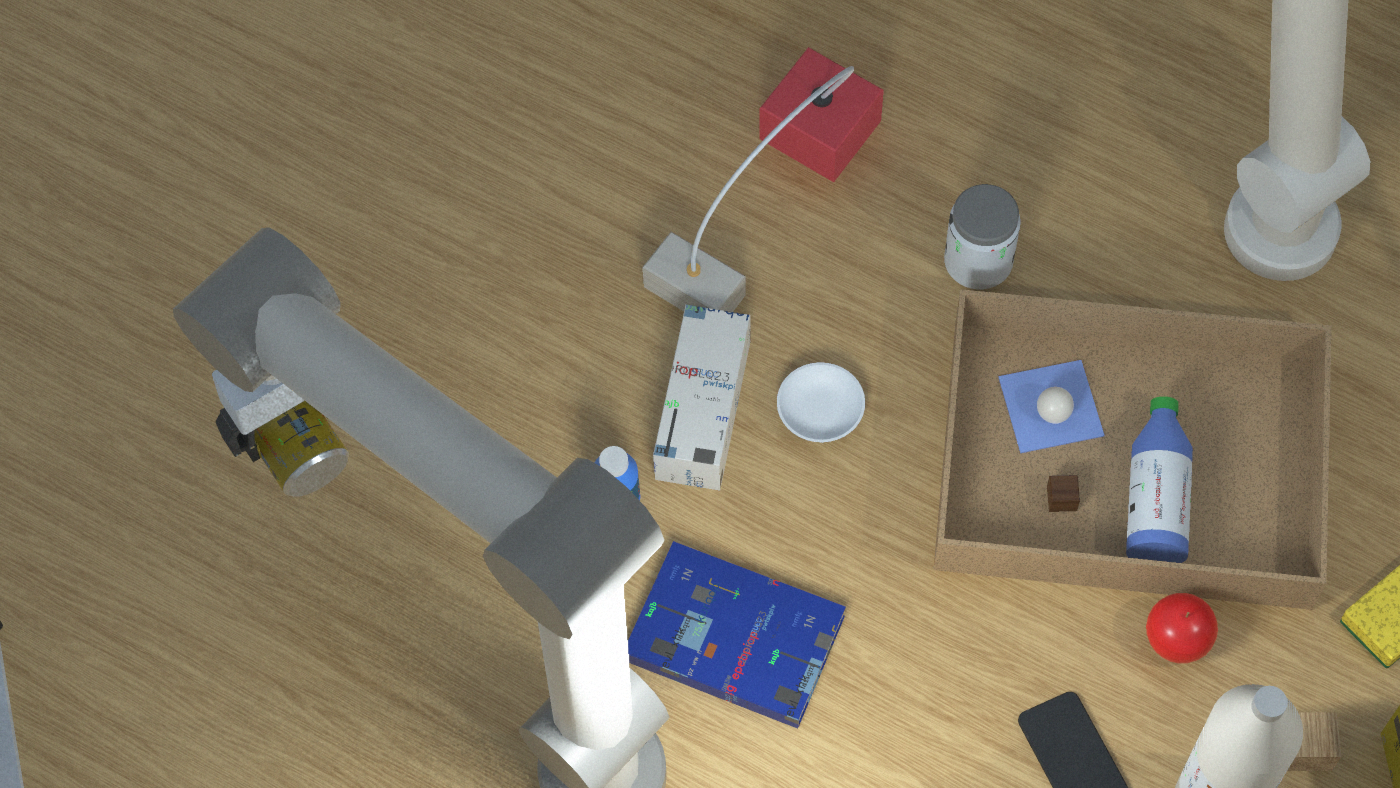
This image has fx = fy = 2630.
The bowl at 820,402 appears at a camera distance of 2.88m.
In this image, the depth of the surface at 98,284 is roughly 2.96m.
The cube at 1318,743 lies at a distance from the bottle at 1245,741 of about 0.25m.
Judging by eye, the jar at 982,236 is 2.84m from the camera.
Judging by eye, the bottle at 1245,741 is 2.43m from the camera.
The 3D distance between the jar at 982,236 and the bowl at 820,402 comes to 0.25m.
Of the two, the surface at 655,528 and the cube at 1318,743, the one nearest the camera is the surface at 655,528.
The real-world distance between the surface at 98,284 and the surface at 966,373 is approximately 0.98m.
